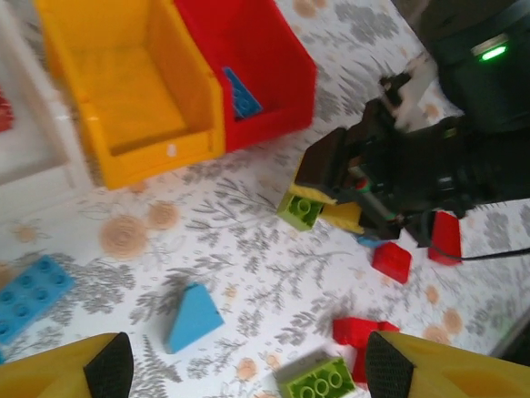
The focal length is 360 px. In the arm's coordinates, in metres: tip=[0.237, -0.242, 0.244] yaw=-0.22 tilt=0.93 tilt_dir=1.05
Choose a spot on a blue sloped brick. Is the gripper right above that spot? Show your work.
Blue sloped brick: pixel (192, 319)
Where the gripper would land: (147, 369)
Offset right in the picture ≈ 0.028 m
Offset up in the picture ≈ 0.037 m
Picture right, in the arm's axes = (cos(yaw), sin(yaw)) = (cos(-0.22), sin(-0.22)) = (0.976, -0.218)
Picture up, in the arm's axes = (-sin(yaw), cos(yaw)) = (0.218, 0.976)
Move = offset right × picture right + offset up × picture up = 0.028 × (0.976, -0.218) + 0.037 × (0.218, 0.976) = (0.035, 0.030) m
Goal = tip + move = (0.237, -0.242) + (0.035, 0.030) = (0.272, -0.212) m
Length of the move = √(0.035² + 0.030²) = 0.046 m
Lined up (within 0.02 m)? 0.046 ≥ 0.02, so no
